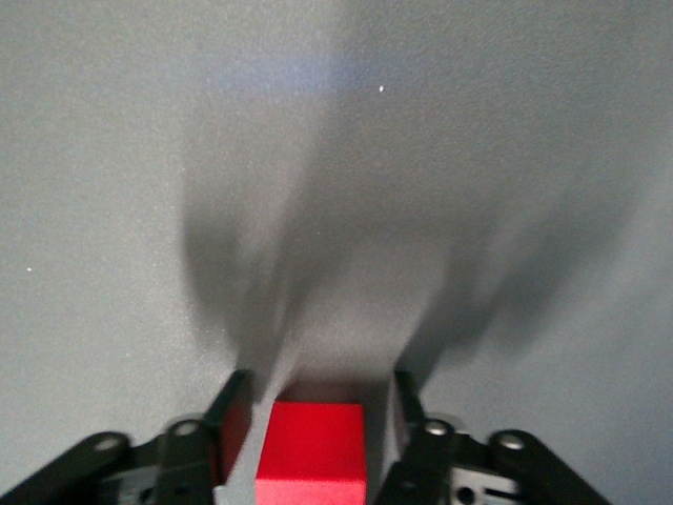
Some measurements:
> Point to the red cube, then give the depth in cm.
x=315, y=453, 12.7 centimetres
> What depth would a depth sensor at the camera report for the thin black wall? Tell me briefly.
This photo doesn't show any thin black wall.
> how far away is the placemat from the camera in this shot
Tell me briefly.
I can't tell, because I don't see any placemat.
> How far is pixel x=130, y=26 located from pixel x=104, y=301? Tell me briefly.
About 8.6 centimetres, straight-line.
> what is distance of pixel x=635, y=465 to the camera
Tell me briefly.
I'd say 16.5 centimetres.
